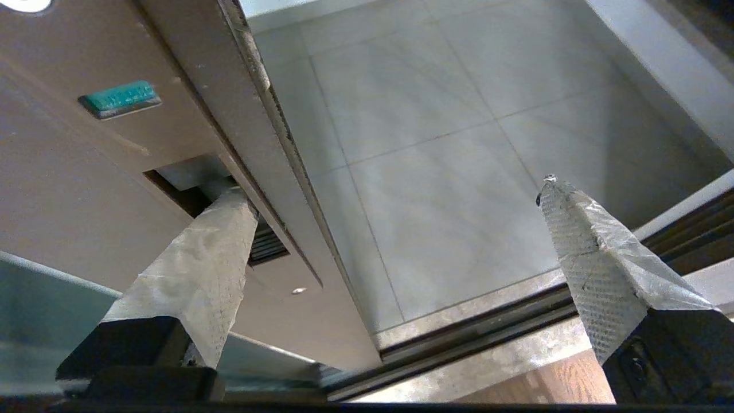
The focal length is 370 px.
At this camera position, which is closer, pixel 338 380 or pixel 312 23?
pixel 338 380

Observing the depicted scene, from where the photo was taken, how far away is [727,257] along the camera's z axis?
81.9 cm

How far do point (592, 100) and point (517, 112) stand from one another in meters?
0.32

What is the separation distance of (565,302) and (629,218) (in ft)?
1.38

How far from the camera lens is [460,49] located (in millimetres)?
1663

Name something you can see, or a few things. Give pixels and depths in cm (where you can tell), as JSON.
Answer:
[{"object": "stile", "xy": [74, 171]}, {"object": "dark floor track", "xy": [471, 329], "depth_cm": 117.2}]

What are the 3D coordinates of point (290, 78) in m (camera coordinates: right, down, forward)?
(-0.337, -0.587, 1.661)

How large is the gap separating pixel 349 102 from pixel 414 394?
1141 millimetres

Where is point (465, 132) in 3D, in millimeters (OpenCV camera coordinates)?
(400, -314, 1501)

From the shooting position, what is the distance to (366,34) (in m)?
1.73

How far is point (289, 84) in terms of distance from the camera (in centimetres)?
165.0

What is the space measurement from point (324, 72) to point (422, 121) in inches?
19.79

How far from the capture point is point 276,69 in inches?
66.20

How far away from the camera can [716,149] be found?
135.2 cm

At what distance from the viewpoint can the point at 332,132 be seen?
1.54m

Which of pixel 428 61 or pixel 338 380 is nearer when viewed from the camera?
pixel 338 380

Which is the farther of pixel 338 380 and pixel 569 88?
pixel 569 88

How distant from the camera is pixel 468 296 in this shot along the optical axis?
4.171 feet
